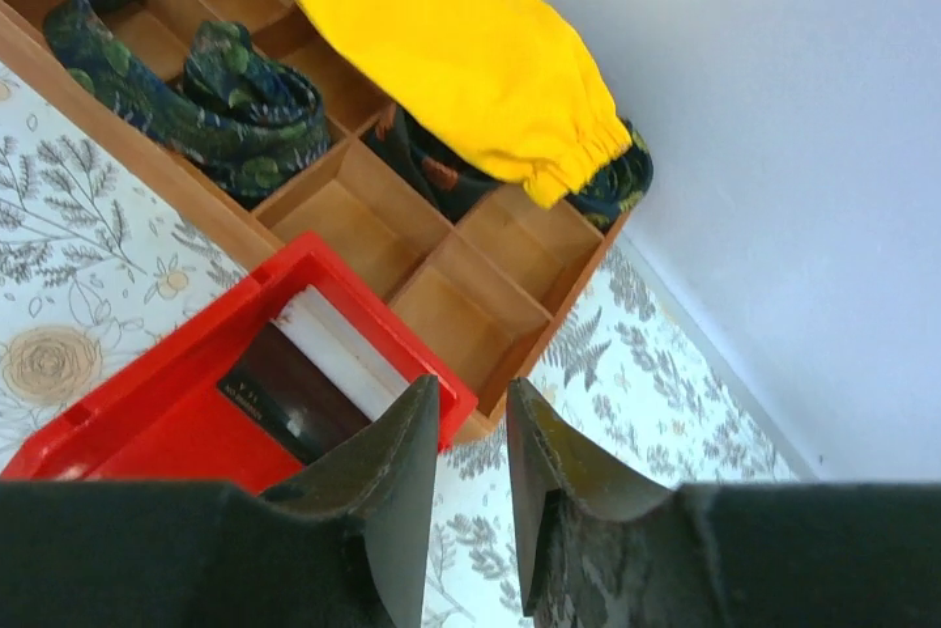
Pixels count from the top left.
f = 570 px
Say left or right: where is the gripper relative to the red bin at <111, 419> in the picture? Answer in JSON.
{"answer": "right"}
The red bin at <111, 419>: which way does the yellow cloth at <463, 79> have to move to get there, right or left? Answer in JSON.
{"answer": "left"}
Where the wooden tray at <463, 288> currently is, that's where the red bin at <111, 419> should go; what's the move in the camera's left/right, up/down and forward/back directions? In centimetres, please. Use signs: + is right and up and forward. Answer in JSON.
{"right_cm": 14.1, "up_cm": 6.2, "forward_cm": 15.5}
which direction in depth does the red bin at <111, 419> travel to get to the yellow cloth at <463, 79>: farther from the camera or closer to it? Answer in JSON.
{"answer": "farther"}
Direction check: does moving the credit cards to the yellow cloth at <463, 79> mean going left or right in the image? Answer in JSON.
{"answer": "right"}
